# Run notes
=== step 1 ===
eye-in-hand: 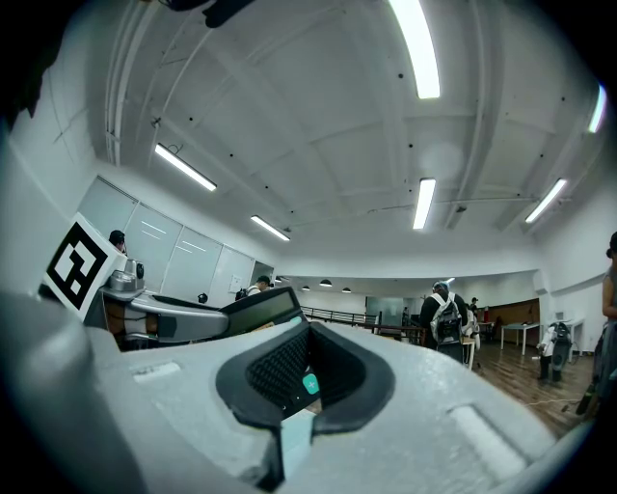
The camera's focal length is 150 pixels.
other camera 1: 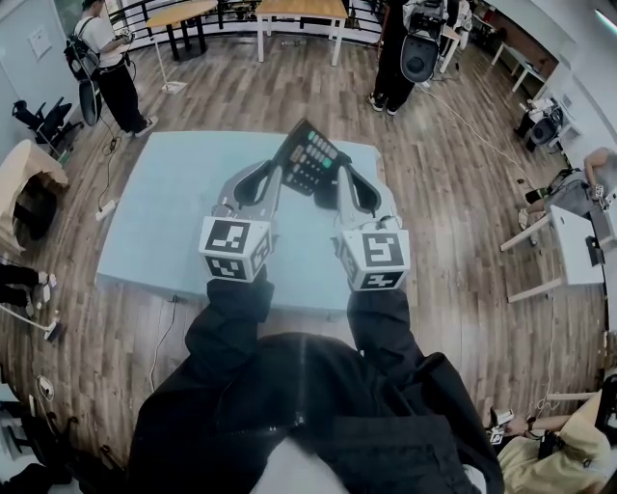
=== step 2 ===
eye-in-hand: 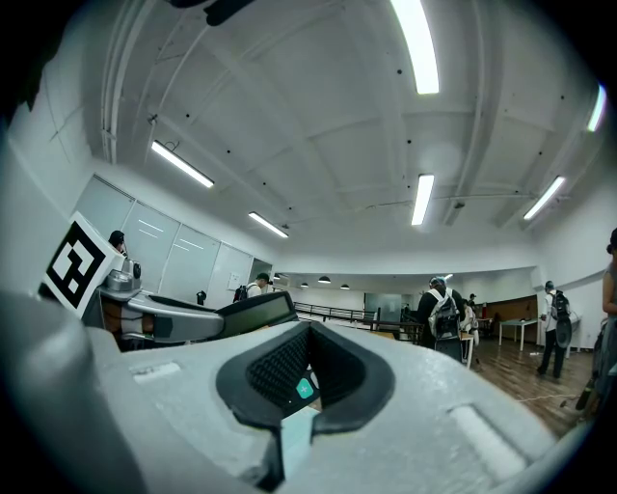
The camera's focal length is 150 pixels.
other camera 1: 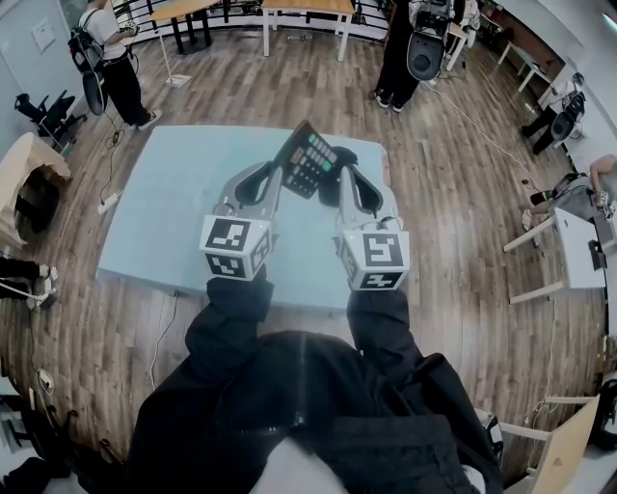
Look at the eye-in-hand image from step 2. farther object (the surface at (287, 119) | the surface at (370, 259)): The surface at (370, 259)
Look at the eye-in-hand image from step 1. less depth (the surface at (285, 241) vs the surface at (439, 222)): The surface at (439, 222)
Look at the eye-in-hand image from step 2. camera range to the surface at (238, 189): 10.7 feet
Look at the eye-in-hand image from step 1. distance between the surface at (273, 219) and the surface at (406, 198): 11.8 feet
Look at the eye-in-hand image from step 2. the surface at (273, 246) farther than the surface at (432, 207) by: 7.7 feet
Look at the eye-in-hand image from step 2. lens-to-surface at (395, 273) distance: 10.6 feet
